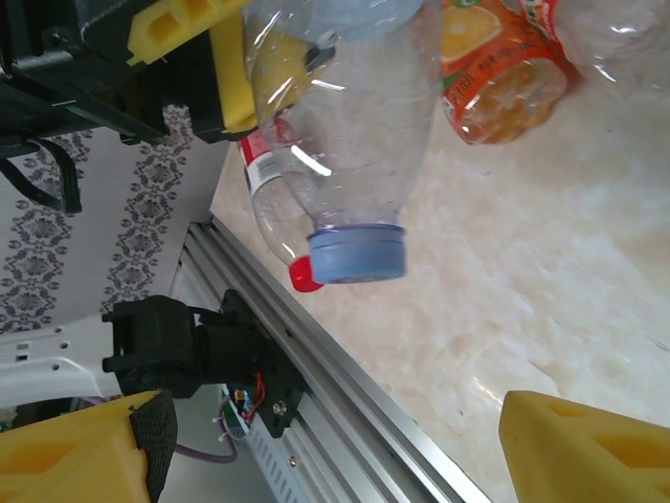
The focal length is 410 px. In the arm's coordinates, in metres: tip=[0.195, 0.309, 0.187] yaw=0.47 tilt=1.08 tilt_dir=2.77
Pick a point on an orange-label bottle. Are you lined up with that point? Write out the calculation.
Orange-label bottle: at (497, 63)
Where the gripper would land if lowered straight down: (614, 386)
Gap right in the image: about -0.007 m
Gap up in the image: about 0.158 m
Image right, in the arm's axes = (cos(yaw), sin(yaw)) = (cos(0.47), sin(0.47)) = (0.892, 0.453)
Image up, in the arm's axes = (-sin(yaw), cos(yaw)) = (-0.453, 0.892)
Move = gap right * image right + gap up * image up = -0.007 * (0.892, 0.453) + 0.158 * (-0.453, 0.892) = (-0.078, 0.138) m
Target = tip + move = (0.195, 0.309) + (-0.078, 0.138) = (0.117, 0.447) m
Distance to move = sqrt((-0.078)^2 + 0.138^2) = 0.159 m
Lined up (within 0.02 m)? 0.159 >= 0.02, so no
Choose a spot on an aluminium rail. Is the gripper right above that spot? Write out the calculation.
Aluminium rail: at (345, 409)
Where the gripper would land if lowered straight down: (614, 386)
Gap right in the image: about -0.205 m
Gap up in the image: about -0.025 m
Image right, in the arm's axes = (cos(yaw), sin(yaw)) = (cos(0.47), sin(0.47)) = (0.892, 0.453)
Image up, in the arm's axes = (-sin(yaw), cos(yaw)) = (-0.453, 0.892)
Move = gap right * image right + gap up * image up = -0.205 * (0.892, 0.453) + (-0.025) * (-0.453, 0.892) = (-0.172, -0.115) m
Target = tip + move = (0.195, 0.309) + (-0.172, -0.115) = (0.023, 0.194) m
Distance to move = sqrt((-0.172)^2 + (-0.115)^2) = 0.207 m
Lined up (within 0.02 m)? 0.207 >= 0.02, so no
